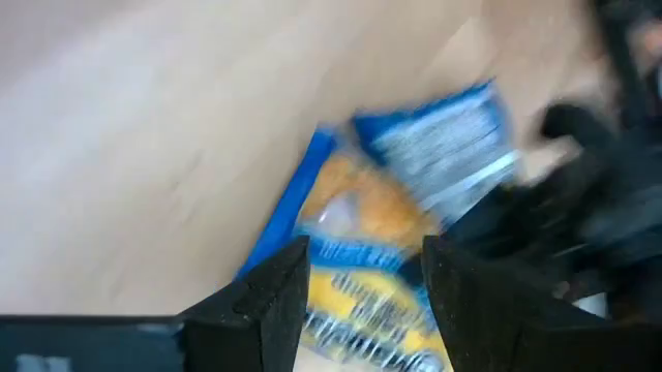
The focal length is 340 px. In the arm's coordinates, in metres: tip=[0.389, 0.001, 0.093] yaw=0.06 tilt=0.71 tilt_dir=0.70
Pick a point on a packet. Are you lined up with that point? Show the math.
Packet: at (440, 144)
Where the gripper would land, going straight down: (250, 230)
Gap right in the picture ~ 0.101 m
Gap up in the picture ~ 0.053 m
Picture right, in the arm's axes = (cos(yaw), sin(yaw)) = (cos(0.06), sin(0.06)) = (0.998, 0.060)
Picture up, in the arm's axes = (-sin(yaw), cos(yaw)) = (-0.060, 0.998)
Move = gap right * picture right + gap up * picture up = 0.101 * (0.998, 0.060) + 0.053 * (-0.060, 0.998) = (0.098, 0.059) m
New position = tip + move = (0.389, 0.001) + (0.098, 0.059) = (0.487, 0.060) m
Length of the move = sqrt(0.098**2 + 0.059**2) = 0.114 m
Lined up (within 0.02 m)? 0.114 >= 0.02, so no
